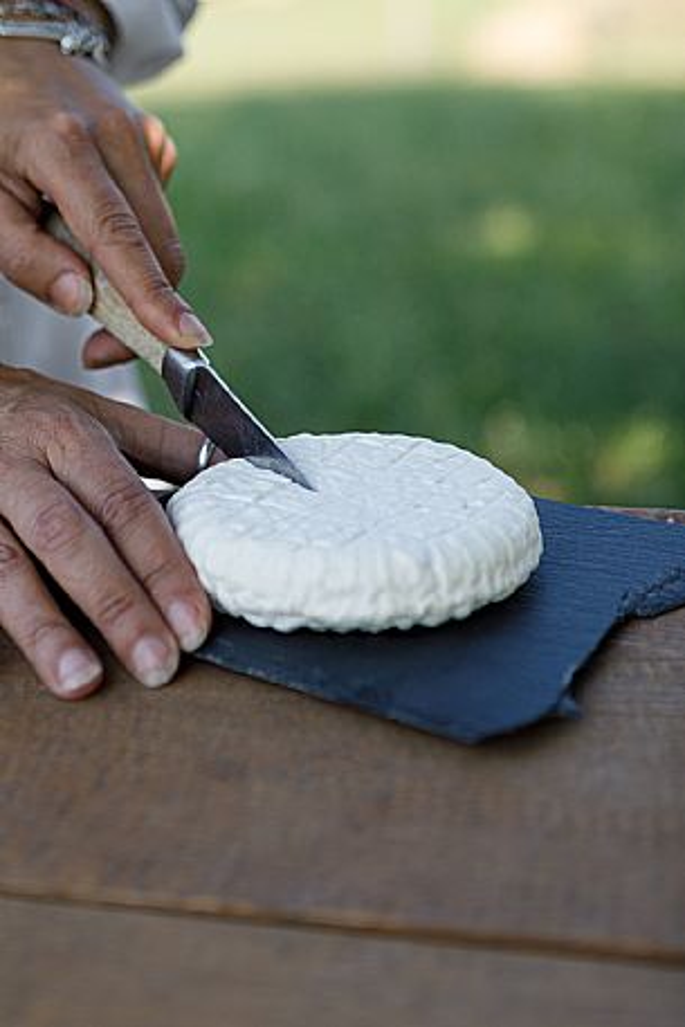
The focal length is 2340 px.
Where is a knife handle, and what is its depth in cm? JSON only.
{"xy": [111, 304], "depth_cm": 87.2}
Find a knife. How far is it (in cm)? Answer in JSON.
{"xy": [185, 376], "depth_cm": 82.9}
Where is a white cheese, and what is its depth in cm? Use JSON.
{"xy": [358, 533], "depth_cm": 74.9}
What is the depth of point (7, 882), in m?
0.653
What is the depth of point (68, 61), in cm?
92.1
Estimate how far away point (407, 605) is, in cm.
73.6
